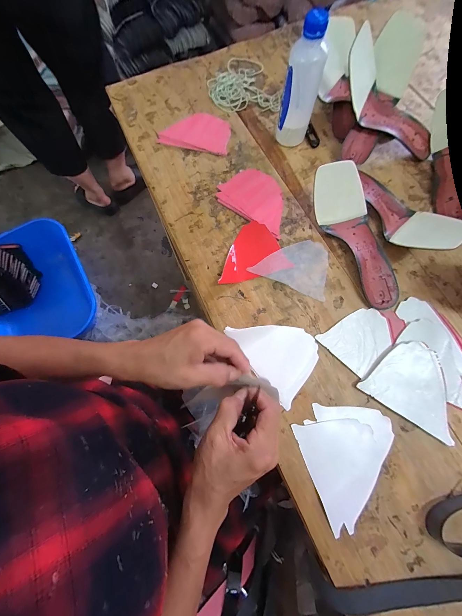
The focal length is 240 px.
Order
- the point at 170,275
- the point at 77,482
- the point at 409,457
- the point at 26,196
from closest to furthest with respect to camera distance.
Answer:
1. the point at 77,482
2. the point at 409,457
3. the point at 170,275
4. the point at 26,196

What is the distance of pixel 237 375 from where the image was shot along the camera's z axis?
26.7 cm

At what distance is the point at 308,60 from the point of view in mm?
377

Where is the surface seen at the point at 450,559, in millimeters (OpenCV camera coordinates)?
(268, 308, 310)

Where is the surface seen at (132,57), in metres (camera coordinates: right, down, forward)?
(-0.503, -1.276, 1.224)

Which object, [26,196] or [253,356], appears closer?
[253,356]

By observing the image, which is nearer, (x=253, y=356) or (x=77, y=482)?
(x=77, y=482)

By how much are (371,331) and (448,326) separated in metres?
0.124

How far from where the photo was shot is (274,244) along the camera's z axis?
43.1cm

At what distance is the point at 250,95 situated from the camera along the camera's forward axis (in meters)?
0.536

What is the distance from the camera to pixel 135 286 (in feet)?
3.677

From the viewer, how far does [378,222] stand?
0.447 m

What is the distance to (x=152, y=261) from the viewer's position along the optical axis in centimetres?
114.9

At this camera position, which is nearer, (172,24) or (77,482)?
(77,482)

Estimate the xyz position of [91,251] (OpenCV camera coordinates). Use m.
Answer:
(-0.678, -0.275, 1.157)

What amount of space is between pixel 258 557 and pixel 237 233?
0.639 m

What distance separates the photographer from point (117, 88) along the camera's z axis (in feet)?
1.738

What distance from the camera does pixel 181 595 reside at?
0.709 ft

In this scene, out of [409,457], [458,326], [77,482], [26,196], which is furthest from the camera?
[26,196]

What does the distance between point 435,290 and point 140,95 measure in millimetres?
701

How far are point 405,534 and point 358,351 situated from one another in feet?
0.753

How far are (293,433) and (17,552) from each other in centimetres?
29.7

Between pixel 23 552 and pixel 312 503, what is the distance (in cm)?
31.2
